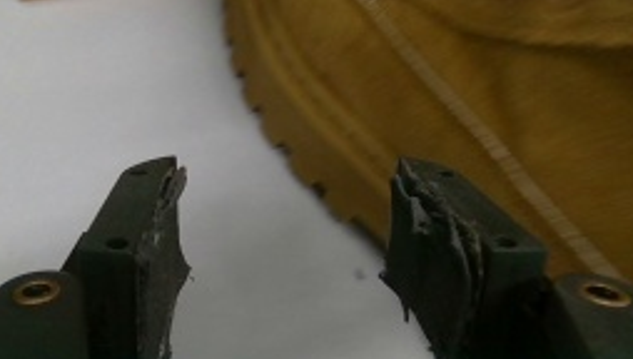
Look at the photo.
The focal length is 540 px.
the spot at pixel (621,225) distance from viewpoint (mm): 149
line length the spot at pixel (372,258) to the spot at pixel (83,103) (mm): 120
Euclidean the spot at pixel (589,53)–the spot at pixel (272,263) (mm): 109
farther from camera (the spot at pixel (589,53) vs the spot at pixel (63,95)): spot at pixel (63,95)
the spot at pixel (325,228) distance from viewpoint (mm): 196
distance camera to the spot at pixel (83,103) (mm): 193
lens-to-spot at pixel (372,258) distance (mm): 196
